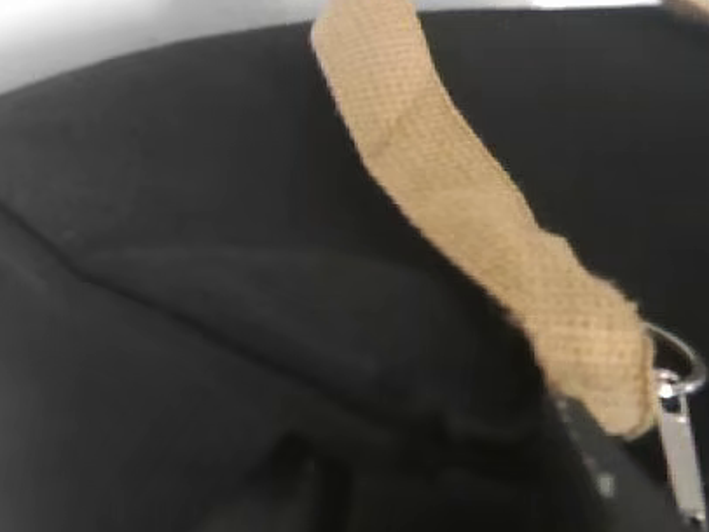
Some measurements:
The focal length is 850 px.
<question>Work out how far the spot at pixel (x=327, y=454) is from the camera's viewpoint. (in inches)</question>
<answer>~3.9 inches</answer>
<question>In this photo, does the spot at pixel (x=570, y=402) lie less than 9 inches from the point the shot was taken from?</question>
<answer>yep</answer>
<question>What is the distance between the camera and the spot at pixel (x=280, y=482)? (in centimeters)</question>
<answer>~9.3 centimeters</answer>
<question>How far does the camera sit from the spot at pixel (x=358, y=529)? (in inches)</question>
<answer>~3.9 inches</answer>
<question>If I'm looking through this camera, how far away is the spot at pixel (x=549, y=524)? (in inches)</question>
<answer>~4.0 inches</answer>
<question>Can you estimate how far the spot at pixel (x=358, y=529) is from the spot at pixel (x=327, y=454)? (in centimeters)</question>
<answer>~0.9 centimeters</answer>
